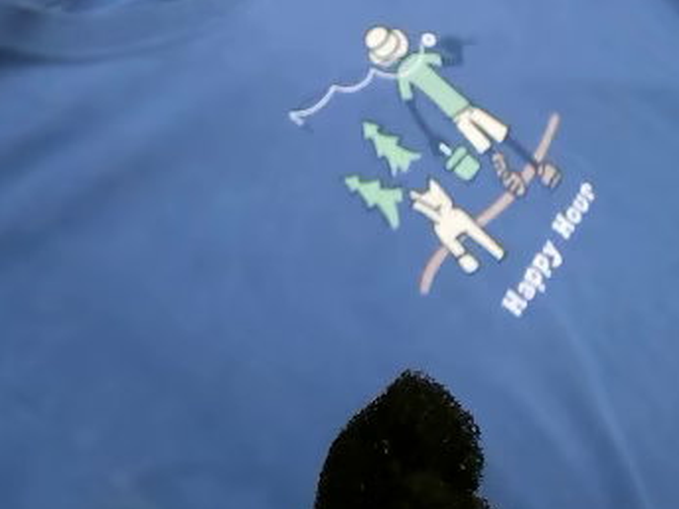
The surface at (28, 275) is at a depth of 24.3 centimeters.
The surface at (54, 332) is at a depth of 24.0 centimeters.
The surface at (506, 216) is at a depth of 29.9 centimeters.
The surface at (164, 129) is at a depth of 26.9 centimeters.
